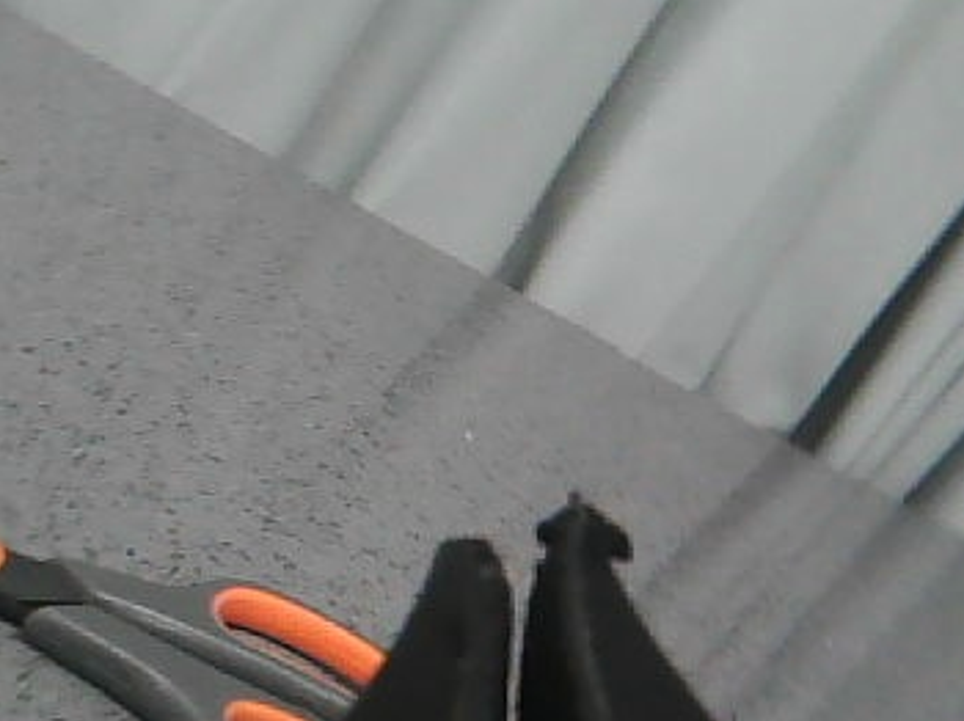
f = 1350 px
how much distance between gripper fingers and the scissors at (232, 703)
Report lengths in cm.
That's about 21.4 cm.
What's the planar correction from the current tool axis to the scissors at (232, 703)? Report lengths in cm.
It's 6.3 cm to the left and 13.2 cm down in the gripper's frame.
